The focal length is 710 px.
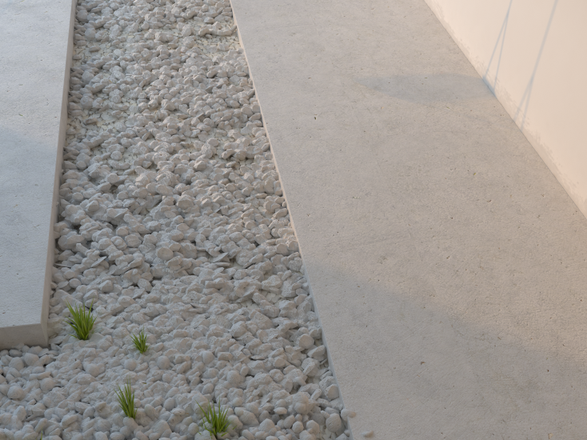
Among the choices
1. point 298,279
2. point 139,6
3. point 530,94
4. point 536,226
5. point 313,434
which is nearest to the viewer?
point 313,434

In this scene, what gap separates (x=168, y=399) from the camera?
194 centimetres

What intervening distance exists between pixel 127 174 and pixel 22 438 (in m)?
1.23

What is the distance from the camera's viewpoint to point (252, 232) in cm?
252

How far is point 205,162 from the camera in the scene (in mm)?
2823

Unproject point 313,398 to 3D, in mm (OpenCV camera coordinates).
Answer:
(56, 509, 1984)

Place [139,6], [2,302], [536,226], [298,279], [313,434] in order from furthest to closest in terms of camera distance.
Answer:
[139,6]
[536,226]
[298,279]
[2,302]
[313,434]

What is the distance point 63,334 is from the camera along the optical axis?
83.8 inches

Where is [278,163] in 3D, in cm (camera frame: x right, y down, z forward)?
(-6, -22, 280)

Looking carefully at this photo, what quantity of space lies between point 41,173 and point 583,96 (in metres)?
1.99

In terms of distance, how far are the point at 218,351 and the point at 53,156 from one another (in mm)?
1092

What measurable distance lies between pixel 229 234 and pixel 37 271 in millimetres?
656

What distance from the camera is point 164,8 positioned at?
12.9 ft

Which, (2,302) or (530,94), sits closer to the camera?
(2,302)

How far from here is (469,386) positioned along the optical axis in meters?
2.01

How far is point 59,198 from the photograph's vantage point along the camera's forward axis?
2.62m

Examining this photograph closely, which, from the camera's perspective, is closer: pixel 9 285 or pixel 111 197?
pixel 9 285

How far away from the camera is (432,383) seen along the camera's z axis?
2.01 metres

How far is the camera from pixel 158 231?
2511 mm

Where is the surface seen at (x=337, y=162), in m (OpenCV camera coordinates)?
(0.17, -0.23, 2.83)

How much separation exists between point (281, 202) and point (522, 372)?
1.07 meters

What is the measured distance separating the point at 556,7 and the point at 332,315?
4.94 feet
